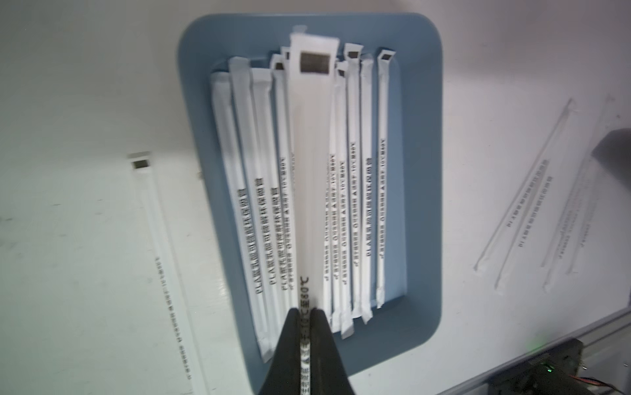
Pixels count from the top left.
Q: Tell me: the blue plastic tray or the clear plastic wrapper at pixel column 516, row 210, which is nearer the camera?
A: blue plastic tray
